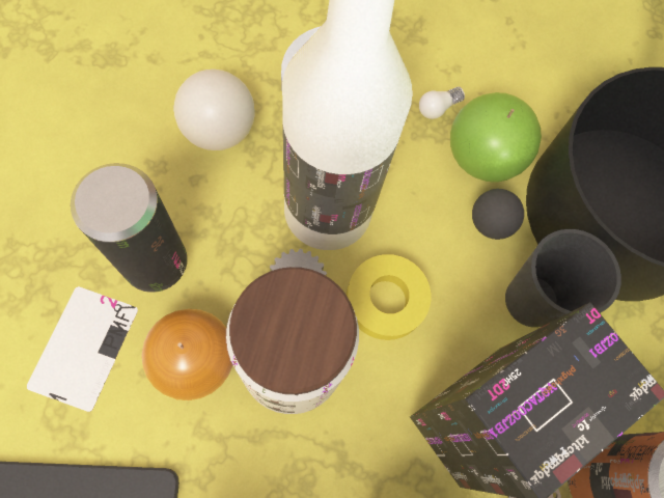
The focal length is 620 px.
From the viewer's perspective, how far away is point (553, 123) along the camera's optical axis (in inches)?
22.88

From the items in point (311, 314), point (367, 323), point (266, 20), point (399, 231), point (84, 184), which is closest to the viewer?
point (311, 314)

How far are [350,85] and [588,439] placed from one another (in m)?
0.225

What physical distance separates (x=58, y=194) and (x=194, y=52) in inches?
7.05

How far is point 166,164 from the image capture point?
1.779ft

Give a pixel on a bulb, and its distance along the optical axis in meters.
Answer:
(439,102), 0.553 meters

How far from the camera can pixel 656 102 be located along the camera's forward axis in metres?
0.531

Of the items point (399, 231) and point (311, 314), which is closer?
point (311, 314)

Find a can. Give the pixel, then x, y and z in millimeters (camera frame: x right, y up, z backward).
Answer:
(130, 225), at (-124, 14, -382)

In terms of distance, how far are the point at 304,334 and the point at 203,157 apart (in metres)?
0.247

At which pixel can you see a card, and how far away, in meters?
(82, 349), 0.487 meters

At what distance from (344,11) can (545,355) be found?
0.686 feet

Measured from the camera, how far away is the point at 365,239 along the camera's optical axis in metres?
0.533

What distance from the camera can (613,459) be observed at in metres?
0.418

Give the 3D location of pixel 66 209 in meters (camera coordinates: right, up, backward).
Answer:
(-0.222, 0.033, -0.523)

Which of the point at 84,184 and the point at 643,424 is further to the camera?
the point at 643,424

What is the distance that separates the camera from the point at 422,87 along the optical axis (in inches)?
22.99

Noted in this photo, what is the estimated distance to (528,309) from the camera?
0.476 meters

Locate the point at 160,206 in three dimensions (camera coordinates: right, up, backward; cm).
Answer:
(-11.1, 2.7, -40.3)

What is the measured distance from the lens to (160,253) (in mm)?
436

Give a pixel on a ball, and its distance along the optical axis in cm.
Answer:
(214, 109), 49.2 cm
